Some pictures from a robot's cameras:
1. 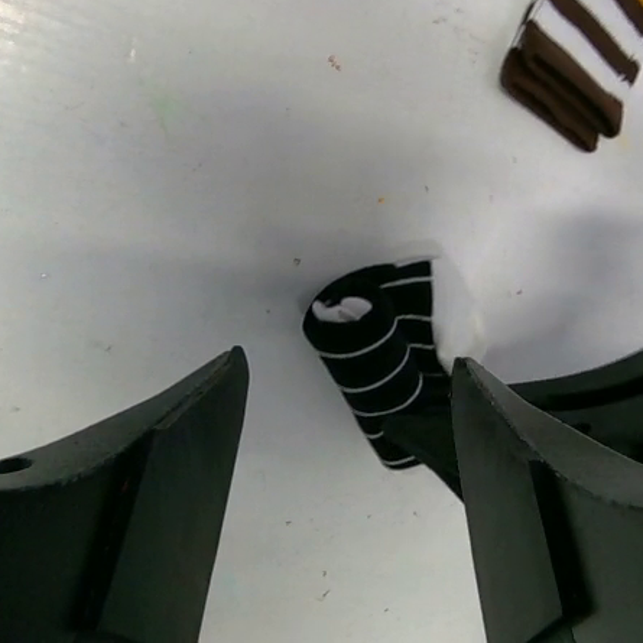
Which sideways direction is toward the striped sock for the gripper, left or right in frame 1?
right
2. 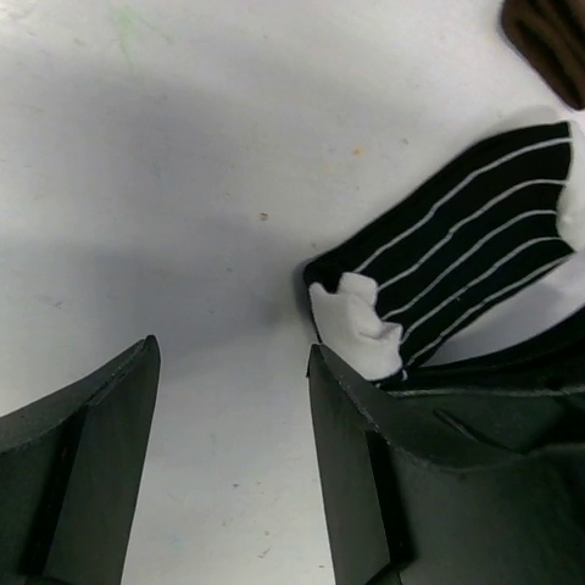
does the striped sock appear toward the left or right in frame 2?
right
